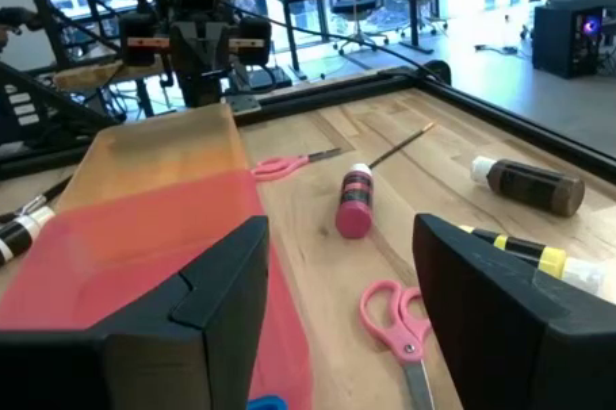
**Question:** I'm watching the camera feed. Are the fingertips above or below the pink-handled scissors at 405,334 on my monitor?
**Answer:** above

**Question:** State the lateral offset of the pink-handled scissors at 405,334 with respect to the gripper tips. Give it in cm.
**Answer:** right by 5.3 centimetres

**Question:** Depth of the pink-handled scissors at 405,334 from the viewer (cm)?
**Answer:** ~29.1 centimetres

